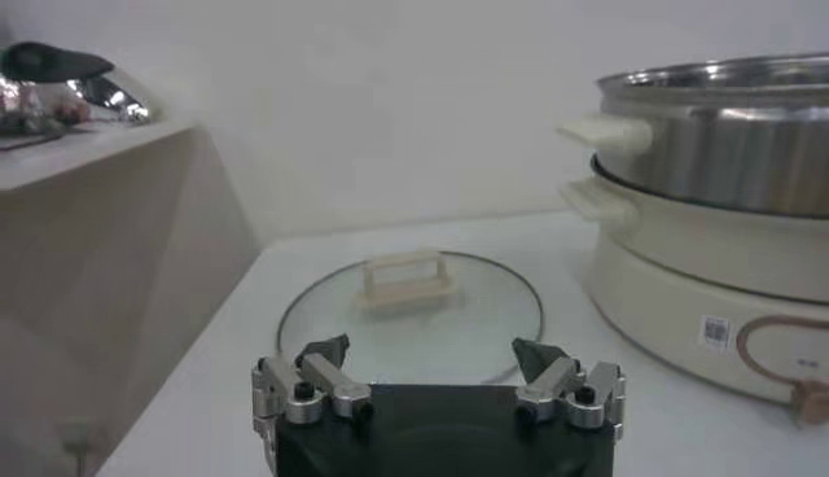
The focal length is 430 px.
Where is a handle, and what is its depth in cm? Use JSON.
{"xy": [617, 135], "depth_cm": 30.4}
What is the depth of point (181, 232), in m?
0.70
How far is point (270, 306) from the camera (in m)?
0.50
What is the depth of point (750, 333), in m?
0.29
